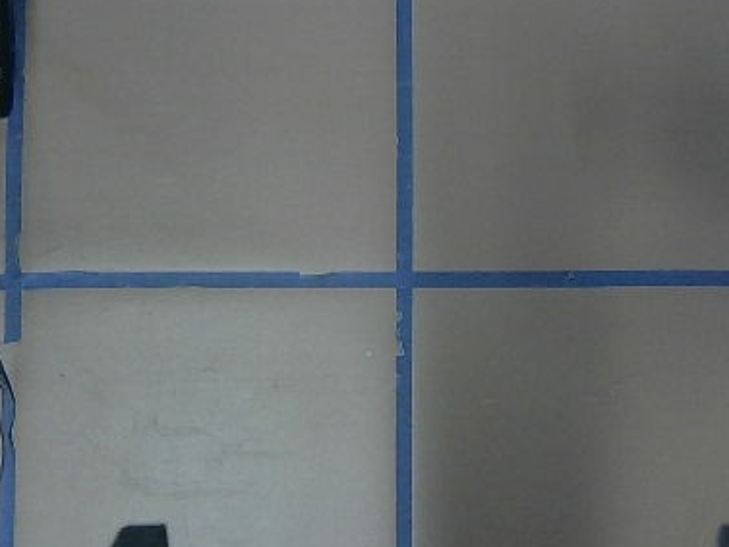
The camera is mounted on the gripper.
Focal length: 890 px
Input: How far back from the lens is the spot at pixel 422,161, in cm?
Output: 55.0 centimeters
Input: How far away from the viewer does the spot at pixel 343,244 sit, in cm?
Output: 55.1 centimeters
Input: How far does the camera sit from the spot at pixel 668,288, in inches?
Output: 21.6 inches
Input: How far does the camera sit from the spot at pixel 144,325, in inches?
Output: 21.8 inches
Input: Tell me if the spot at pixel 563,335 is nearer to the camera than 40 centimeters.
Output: No
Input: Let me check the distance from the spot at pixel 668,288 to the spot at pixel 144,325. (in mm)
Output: 322 millimeters
